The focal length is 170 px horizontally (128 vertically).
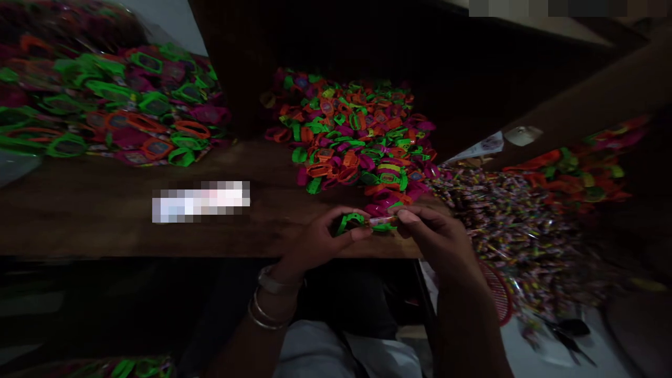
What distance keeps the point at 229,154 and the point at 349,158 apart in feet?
0.920

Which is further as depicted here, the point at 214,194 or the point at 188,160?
the point at 188,160

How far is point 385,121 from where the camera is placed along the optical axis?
50.5 cm

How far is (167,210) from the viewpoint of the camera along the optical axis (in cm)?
29.8

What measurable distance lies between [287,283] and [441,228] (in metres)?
0.200

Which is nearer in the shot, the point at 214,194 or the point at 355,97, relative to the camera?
the point at 214,194

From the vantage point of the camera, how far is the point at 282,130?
43.2 cm

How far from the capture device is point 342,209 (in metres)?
0.225

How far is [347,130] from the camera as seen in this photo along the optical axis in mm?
521

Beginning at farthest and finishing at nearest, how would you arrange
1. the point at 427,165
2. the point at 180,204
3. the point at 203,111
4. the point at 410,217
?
the point at 427,165 → the point at 203,111 → the point at 180,204 → the point at 410,217

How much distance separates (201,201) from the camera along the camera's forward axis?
0.307 m

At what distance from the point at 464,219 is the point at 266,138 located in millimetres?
587

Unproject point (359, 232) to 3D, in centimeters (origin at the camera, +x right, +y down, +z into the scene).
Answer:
(3.5, 7.1, 20.3)

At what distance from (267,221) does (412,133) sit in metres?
0.512

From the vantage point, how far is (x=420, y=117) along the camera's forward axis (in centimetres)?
55.0

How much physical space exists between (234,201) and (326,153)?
0.238 meters

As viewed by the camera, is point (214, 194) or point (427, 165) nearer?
point (214, 194)

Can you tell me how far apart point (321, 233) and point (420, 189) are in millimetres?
366

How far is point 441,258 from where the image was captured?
0.183 m

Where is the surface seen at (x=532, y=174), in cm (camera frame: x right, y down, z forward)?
(61.4, -6.0, 50.1)

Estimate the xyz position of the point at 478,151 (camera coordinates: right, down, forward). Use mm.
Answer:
(443, -152, 493)

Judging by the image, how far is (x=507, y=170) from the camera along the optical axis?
0.522 m

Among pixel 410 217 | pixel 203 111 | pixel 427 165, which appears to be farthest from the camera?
pixel 427 165
